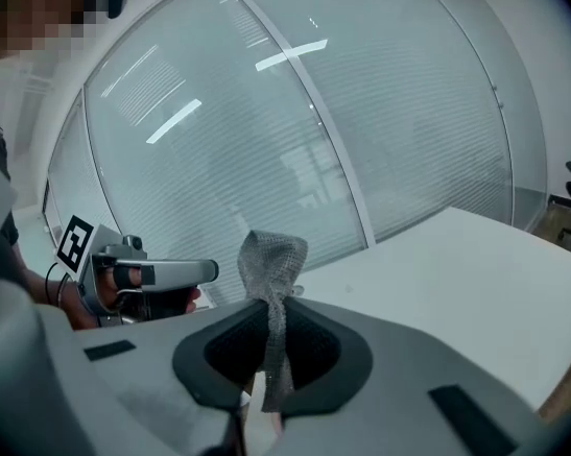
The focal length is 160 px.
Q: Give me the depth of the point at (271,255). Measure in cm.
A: 10.7 centimetres.
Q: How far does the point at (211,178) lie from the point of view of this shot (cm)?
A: 50.3 centimetres.
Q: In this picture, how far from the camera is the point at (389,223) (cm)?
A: 52.5 centimetres.
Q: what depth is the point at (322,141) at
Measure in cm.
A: 45.5 centimetres.
